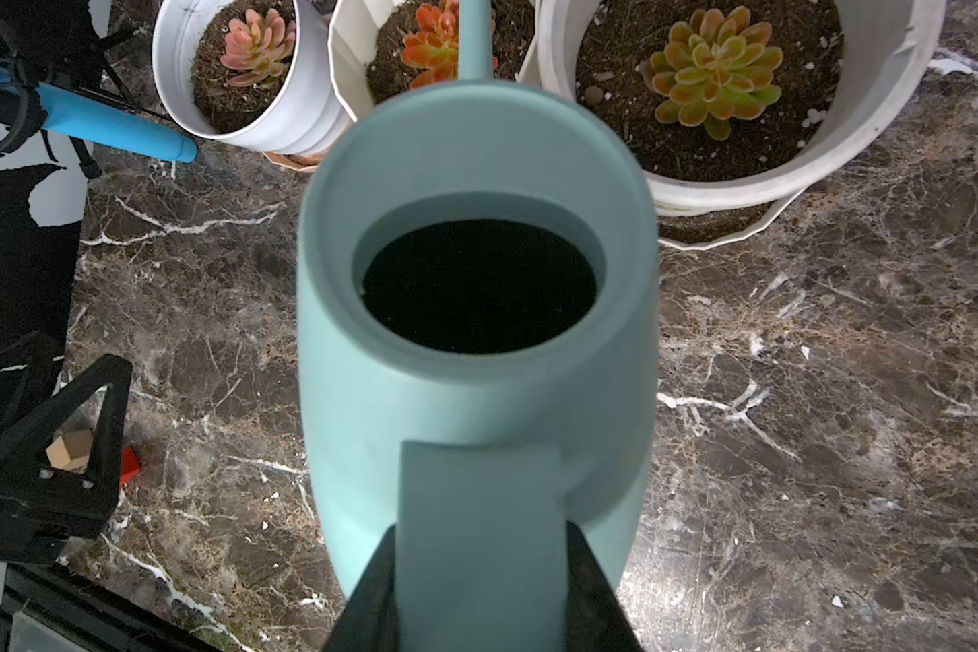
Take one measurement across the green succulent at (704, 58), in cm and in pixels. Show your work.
Physical span ≈ 6.0 cm
Opposite edges: (679, 21), (745, 119)
Span in the image = sqrt((745 - 679)^2 + (119 - 21)^2) = 118 px
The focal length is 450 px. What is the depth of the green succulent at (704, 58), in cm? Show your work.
Depth = focal length * physical span / span in the image = 450 * 6.0 / 118 = 22.9 cm
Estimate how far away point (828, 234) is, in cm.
31.4
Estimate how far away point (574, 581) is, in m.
0.07
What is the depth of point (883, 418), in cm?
30.1
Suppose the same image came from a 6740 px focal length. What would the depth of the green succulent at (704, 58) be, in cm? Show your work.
Depth = focal length * physical span / span in the image = 6740 * 6.0 / 118 = 342.7 cm
